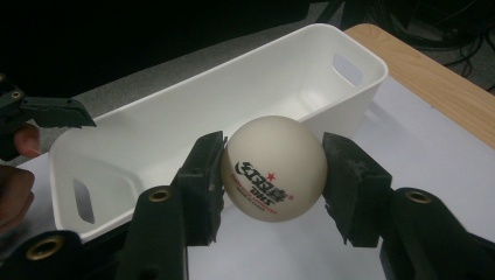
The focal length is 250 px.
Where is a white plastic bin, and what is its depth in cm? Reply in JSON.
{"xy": [308, 78], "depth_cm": 30.8}
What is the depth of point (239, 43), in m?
1.468
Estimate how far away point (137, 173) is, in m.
0.276
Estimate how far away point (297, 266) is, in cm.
22.1
